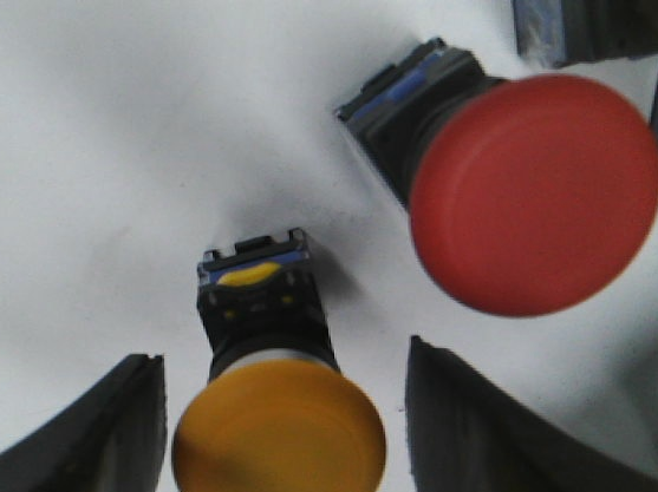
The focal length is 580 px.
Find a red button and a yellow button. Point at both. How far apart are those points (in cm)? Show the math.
Red button: at (534, 199), depth ≈ 8.7 cm
Yellow button: at (279, 445), depth ≈ 10.0 cm
Offset across the image ≈ 5.6 cm
Depth offset = 10.0 − 8.7 = 1.3 cm
Straight-line distance = √(offset across the image² + depth offset²) = √(5.6² + 1.3²) = 5.7 cm
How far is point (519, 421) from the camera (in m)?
0.087
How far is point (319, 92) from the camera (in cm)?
15.4
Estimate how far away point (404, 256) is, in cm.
17.3
